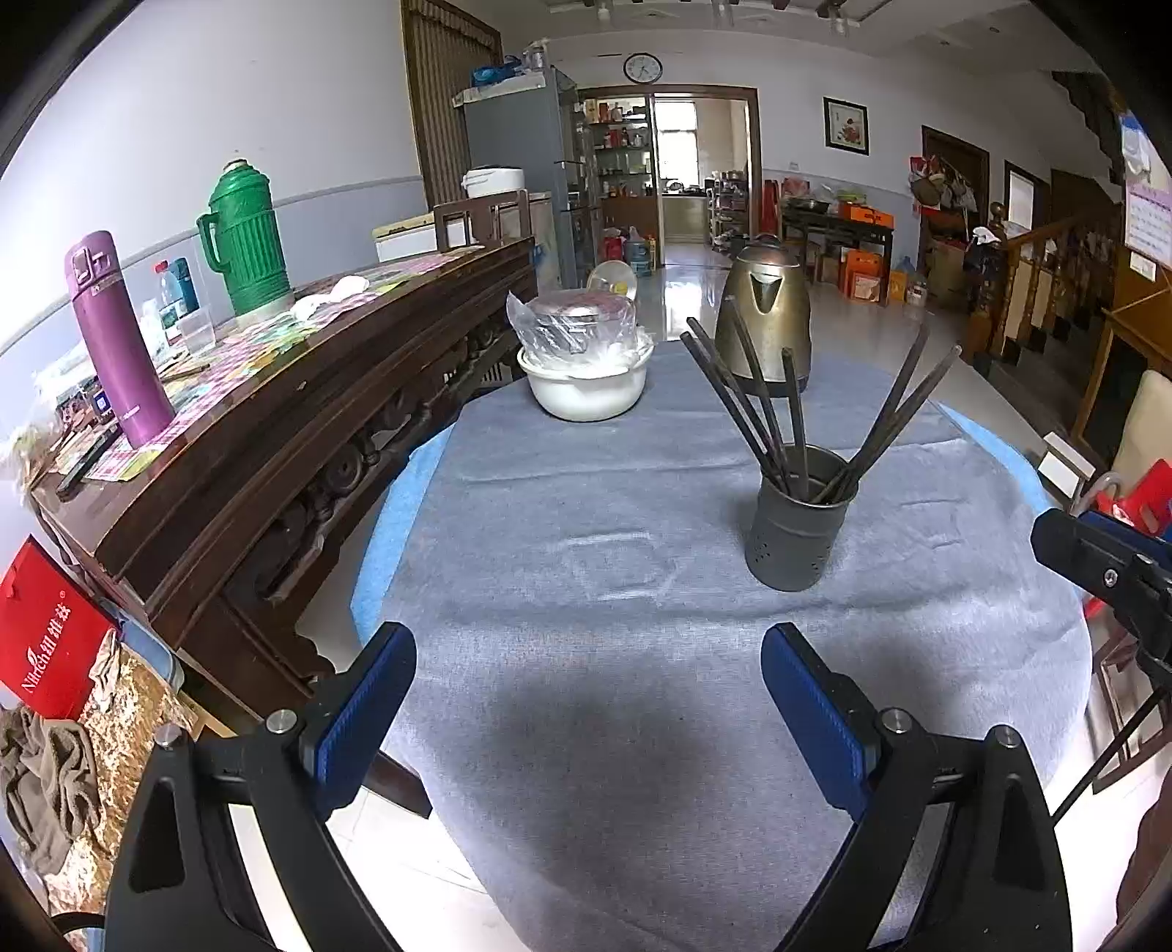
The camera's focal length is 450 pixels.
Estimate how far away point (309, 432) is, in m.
0.389
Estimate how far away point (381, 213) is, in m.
1.653
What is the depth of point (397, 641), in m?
0.099
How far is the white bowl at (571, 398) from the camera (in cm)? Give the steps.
Real span ≈ 15.0 cm
Edge pixels: (530, 385), (645, 384)
Span in the image = √((645 − 530)² + (385 − 384)²) = 115 px
Depth = focal length × real span / span in the image = 450 × 15.0 / 115 = 58.7 cm
